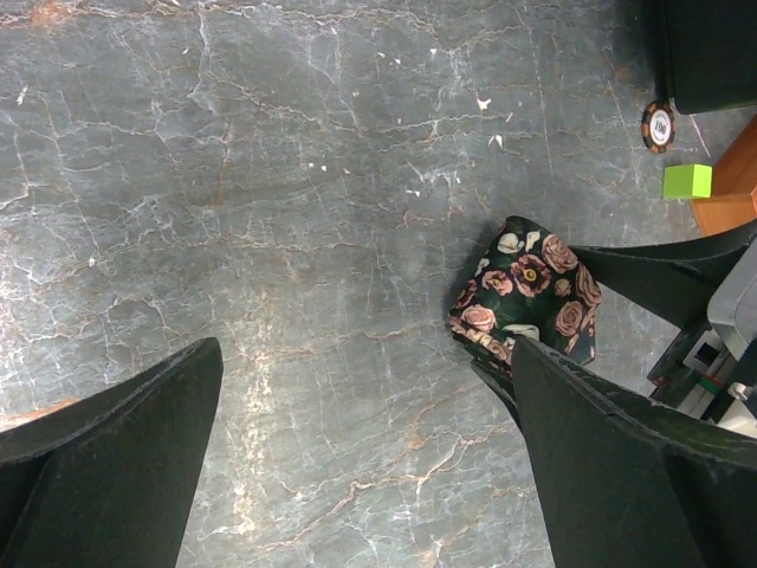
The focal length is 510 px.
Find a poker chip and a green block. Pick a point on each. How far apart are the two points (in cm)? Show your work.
Poker chip: pixel (658, 115), depth ≈ 39.9 cm
Green block: pixel (686, 178), depth ≈ 39.8 cm
Offset across the image ≈ 5.4 cm
Depth offset = 39.9 - 39.8 = 0.1 cm
Distance = sqrt(offset across the image^2 + depth offset^2) = sqrt(5.4^2 + 0.1^2) = 5.4 cm
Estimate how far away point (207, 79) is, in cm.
24.2
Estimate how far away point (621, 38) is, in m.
0.376
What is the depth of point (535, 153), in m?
0.344
